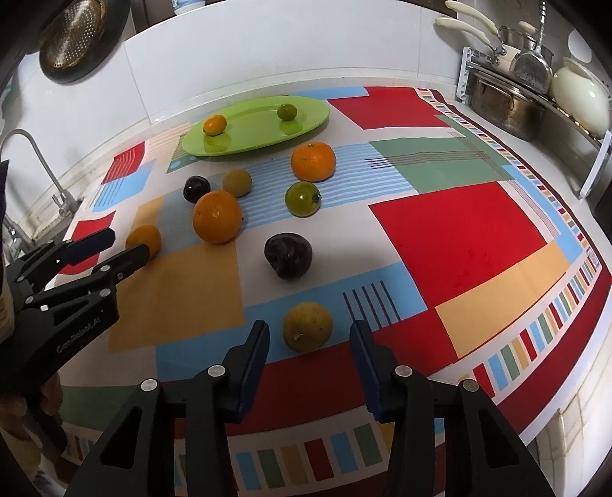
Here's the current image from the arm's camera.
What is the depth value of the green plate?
Maybe 31.2 centimeters.

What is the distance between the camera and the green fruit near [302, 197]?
It's roughly 17.2 centimeters from the lens.

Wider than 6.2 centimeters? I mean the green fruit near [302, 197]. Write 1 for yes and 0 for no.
0

